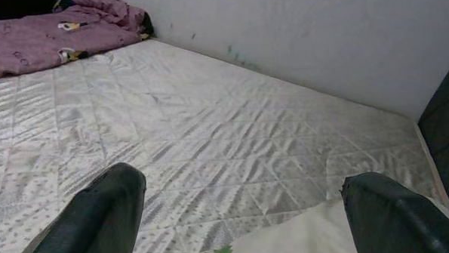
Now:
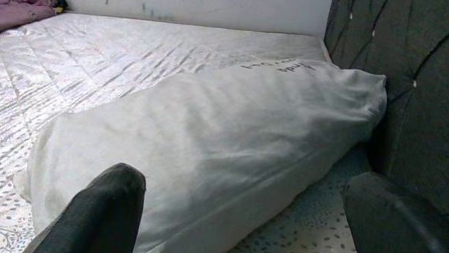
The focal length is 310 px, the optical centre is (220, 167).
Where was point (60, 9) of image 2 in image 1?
[146, 35]
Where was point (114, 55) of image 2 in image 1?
[201, 110]
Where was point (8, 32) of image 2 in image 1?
[96, 57]
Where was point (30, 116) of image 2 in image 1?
hidden
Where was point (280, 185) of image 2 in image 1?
out of view
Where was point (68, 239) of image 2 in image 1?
on the gripper
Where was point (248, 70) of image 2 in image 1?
hidden
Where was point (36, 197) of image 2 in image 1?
out of view
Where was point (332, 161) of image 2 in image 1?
out of view
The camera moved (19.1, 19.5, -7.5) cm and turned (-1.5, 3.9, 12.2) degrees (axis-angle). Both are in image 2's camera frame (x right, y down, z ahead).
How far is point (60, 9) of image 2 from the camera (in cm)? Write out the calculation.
Same point in image 1: (146, 35)
Lens distortion: small
Without the rotation = (146, 35) rotated by (1.5, -3.9, -12.2) degrees = (94, 44)
Disparity in y = 44 - 9 = 35 px
Pixels from centre = 44 - 167 = -123 px
Depth = (focal length * move down - pixels from centre * move ahead) / disparity = (310 * 19.5 - (-123) * (-7.5)) / 35 = (6045 - 922.5) / 35 = 5122.5 / 35 = 146.4 cm
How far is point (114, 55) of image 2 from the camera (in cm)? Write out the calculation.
Same point in image 1: (201, 110)
Lens distortion: small
Without the rotation = (201, 110) rotated by (1.5, -3.9, -12.2) degrees = (167, 109)
Disparity in y = 109 - 55 = 54 px
Pixels from centre = 109 - 167 = -58 px
Depth = (focal length * move down - pixels from centre * move ahead) / disparity = (310 * 19.5 - (-58) * (-7.5)) / 54 = (6045 - 435) / 54 = 5610 / 54 = 103.9 cm
